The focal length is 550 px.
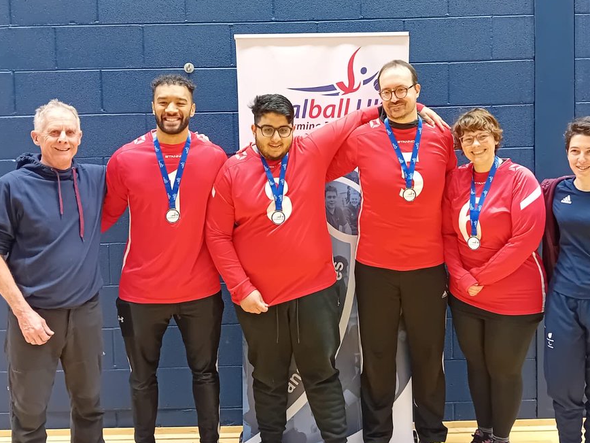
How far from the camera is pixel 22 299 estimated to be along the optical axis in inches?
88.7

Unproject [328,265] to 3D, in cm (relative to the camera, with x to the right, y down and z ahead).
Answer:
(16, 20, 254)

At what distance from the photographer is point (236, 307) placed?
8.48 feet

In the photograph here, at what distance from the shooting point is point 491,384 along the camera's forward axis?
2537 millimetres

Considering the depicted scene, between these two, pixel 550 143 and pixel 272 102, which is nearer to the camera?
pixel 272 102

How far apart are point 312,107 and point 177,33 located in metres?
0.87

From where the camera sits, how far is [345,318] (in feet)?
9.24

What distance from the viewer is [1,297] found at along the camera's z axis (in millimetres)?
3240

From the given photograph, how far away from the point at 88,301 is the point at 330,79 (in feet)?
4.90

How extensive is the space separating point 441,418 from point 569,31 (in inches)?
83.2

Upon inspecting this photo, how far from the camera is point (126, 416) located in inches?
126

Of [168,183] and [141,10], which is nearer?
[168,183]

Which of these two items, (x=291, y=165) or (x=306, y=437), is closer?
(x=291, y=165)

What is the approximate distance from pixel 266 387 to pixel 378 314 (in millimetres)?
625

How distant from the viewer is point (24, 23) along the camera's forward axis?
302 centimetres

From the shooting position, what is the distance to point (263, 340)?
8.28 feet

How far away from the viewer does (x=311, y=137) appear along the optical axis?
2512 millimetres

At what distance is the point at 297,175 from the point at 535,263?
1.13 metres

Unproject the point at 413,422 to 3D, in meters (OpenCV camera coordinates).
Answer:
(0.60, 1.01, 2.83)

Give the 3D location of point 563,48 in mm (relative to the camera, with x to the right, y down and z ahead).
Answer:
(1447, -928, 2836)

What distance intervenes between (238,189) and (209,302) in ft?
1.78
